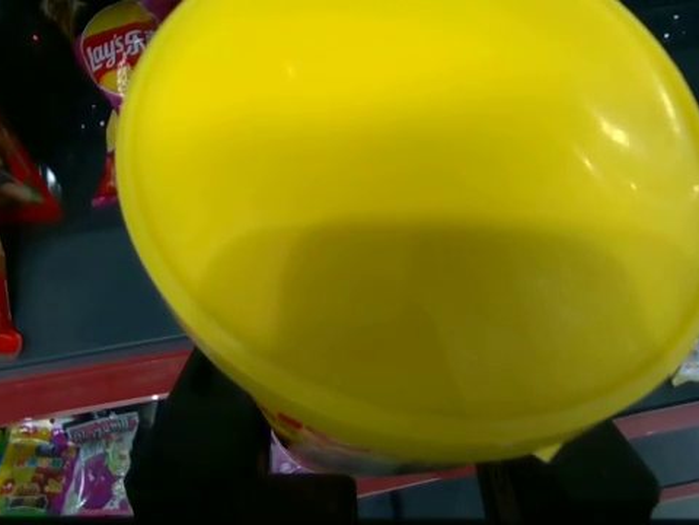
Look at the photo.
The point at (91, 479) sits 0.653 m from the camera.
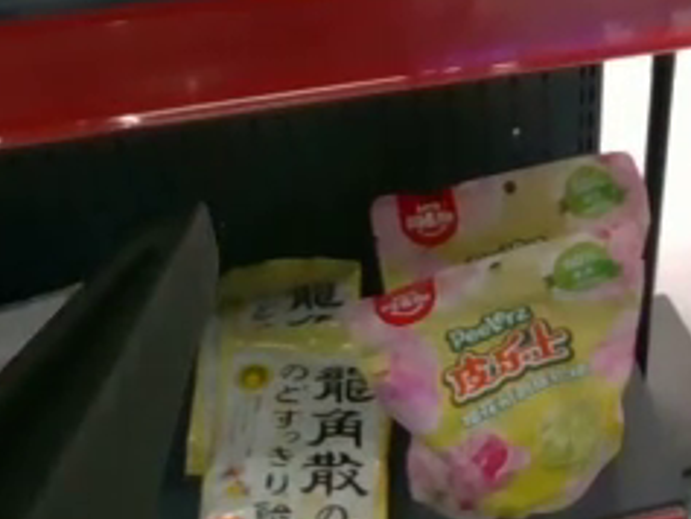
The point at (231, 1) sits 0.330 m from the camera.
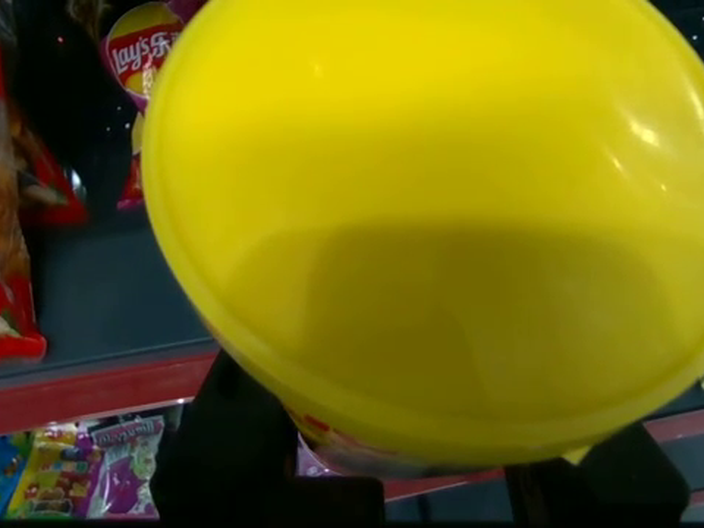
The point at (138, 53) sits 0.403 m from the camera.
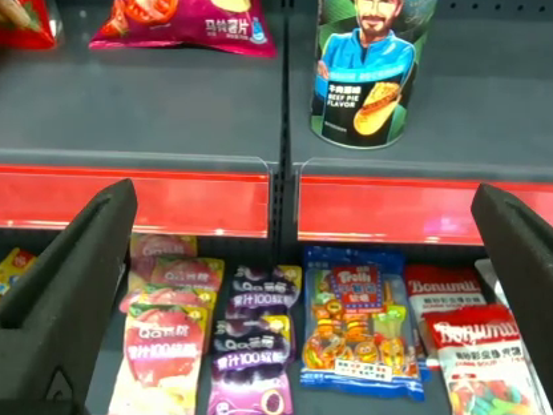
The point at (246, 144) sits 0.281 m from the camera.
